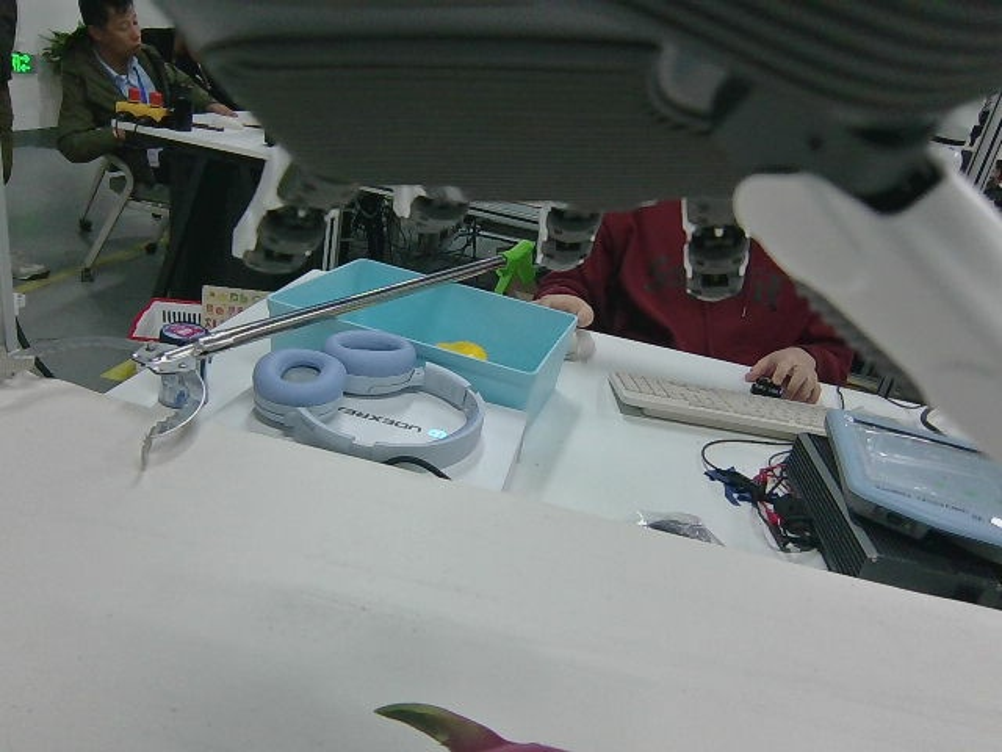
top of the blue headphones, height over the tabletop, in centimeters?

2.6 cm

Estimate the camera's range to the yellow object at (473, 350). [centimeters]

86.4 cm

